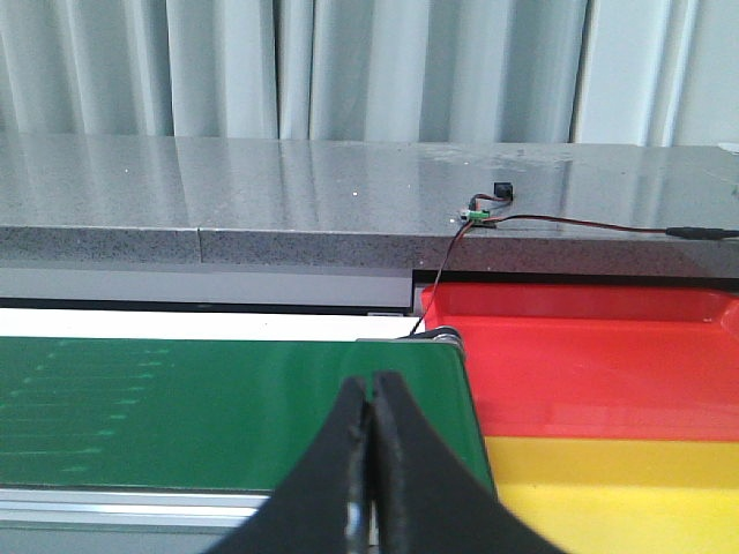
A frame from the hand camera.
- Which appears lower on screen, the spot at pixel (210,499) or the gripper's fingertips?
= the spot at pixel (210,499)
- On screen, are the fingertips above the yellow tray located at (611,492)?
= yes
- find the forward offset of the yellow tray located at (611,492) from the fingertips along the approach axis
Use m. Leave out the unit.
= 0.198
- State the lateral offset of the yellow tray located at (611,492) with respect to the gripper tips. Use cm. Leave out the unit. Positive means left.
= -15.4
